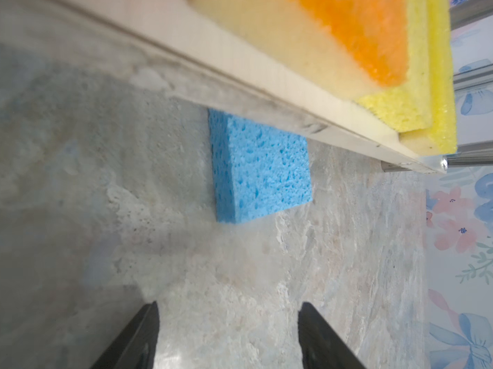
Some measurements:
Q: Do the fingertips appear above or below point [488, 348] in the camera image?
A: Above.
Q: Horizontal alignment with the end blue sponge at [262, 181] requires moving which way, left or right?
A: Right.
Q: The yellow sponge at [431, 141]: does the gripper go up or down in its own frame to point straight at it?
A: Up.
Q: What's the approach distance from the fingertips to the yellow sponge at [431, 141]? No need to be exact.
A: 8 cm.
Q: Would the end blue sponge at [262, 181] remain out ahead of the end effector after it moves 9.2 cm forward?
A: No.
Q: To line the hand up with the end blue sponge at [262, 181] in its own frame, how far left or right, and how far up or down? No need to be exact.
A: 2 cm right, then 3 cm up.
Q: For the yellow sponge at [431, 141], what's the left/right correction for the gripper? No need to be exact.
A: 13 cm right.
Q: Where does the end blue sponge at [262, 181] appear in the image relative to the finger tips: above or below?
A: Above.
